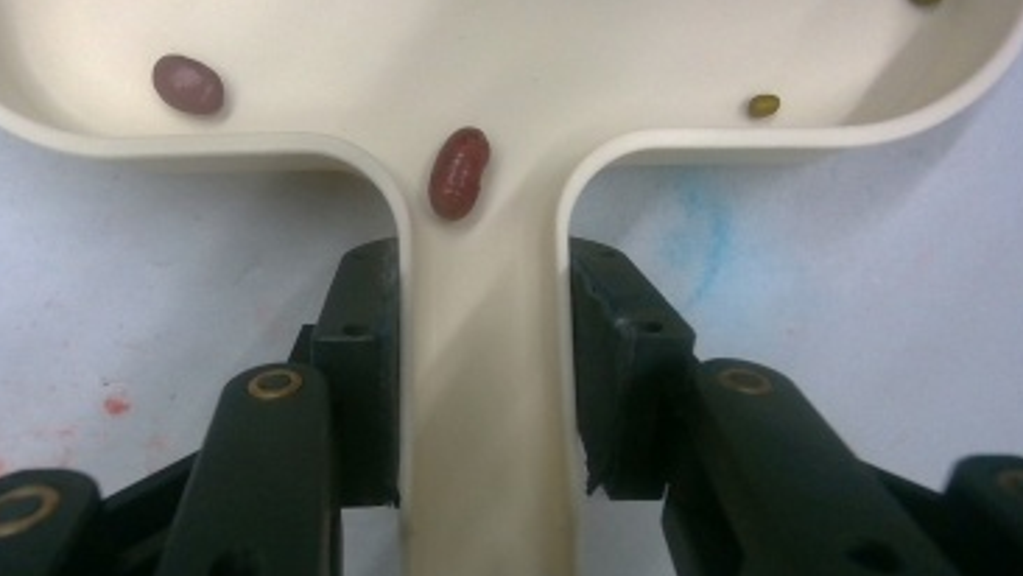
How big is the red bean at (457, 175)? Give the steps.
Actual size ≈ 1.5 cm
Edge pixels: (445, 219), (471, 127)
Size in the image = √((471 - 445)² + (219 - 127)²) = 96 px
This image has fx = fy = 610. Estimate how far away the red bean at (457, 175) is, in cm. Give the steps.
Distance = focal length · actual size / size in the image = 610 · 1.5 / 96 = 9.5 cm
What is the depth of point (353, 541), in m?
0.114
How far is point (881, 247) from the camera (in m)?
0.111
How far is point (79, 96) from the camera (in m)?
0.100
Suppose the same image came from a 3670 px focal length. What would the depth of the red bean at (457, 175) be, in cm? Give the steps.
Distance = focal length · actual size / size in the image = 3670 · 1.5 / 96 = 57.3 cm
